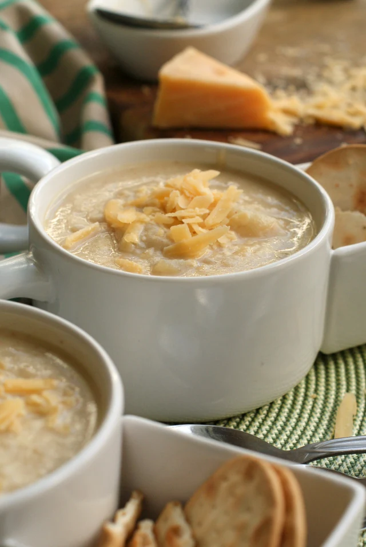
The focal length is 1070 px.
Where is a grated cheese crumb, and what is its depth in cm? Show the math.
Location: (345, 416)
Endpoints: (341, 438), (351, 393)
Span in the image = sqrt((351 - 341)**2 + (438 - 393)**2) = 46 px
Physical span ~ 1.6 cm
Distance from the camera = focal length * physical span / span in the image = 1070 * 1.6 / 46 = 37.2 cm
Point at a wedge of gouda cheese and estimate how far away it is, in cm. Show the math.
Location: (209, 95)
Endpoints: (159, 85), (271, 108)
Span in the image = sqrt((271 - 159)**2 + (108 - 85)**2) = 114 px
Physical span ~ 6.2 cm
Distance from the camera = focal length * physical span / span in the image = 1070 * 6.2 / 114 = 58.2 cm
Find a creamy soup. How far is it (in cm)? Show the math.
Location: (178, 221)
Endpoints: (48, 217), (313, 224)
Span in the image = sqrt((313 - 48)**2 + (224 - 217)**2) = 265 px
Physical span ~ 9.5 cm
Distance from the camera = focal length * physical span / span in the image = 1070 * 9.5 / 265 = 38.4 cm
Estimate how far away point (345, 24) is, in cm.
79.5
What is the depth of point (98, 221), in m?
0.389
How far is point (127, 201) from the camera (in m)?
0.402
